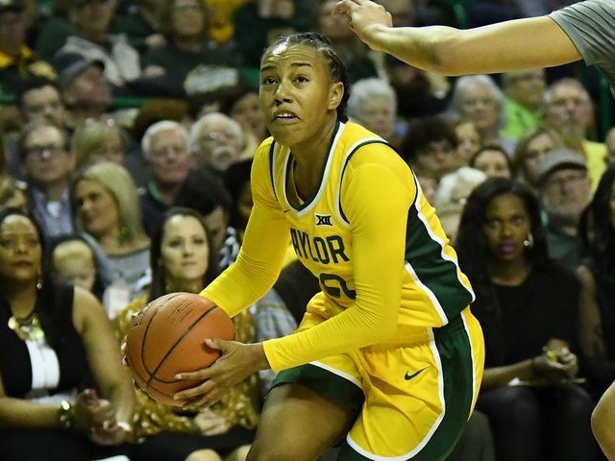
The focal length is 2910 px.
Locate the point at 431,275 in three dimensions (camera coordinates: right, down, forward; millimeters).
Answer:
(359, 129, 8382)

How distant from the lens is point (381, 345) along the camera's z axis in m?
8.46

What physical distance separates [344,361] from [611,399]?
1.10 metres

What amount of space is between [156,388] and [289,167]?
2.77ft

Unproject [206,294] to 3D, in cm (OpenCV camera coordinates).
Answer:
(-31, 19, 877)

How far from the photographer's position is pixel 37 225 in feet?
40.6

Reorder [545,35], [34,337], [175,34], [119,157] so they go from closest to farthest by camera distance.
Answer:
[545,35] → [34,337] → [119,157] → [175,34]

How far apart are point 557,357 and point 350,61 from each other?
7.64 meters

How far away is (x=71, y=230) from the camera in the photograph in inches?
600

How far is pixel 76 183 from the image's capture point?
14932mm

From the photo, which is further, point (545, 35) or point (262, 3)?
point (262, 3)

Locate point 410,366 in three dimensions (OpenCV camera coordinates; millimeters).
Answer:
(297, 391, 8351)

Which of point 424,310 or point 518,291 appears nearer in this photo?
point 424,310

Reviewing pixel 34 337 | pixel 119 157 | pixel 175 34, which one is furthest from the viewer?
pixel 175 34

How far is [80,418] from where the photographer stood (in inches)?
457

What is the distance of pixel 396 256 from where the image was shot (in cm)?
797

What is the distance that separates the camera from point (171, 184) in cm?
1611

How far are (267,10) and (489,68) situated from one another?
45.3ft

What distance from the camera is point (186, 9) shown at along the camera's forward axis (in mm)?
19970

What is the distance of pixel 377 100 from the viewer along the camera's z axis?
57.5 feet

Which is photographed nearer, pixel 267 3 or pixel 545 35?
pixel 545 35

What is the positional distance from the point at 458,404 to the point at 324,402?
15.5 inches

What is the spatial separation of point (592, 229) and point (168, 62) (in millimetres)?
6835
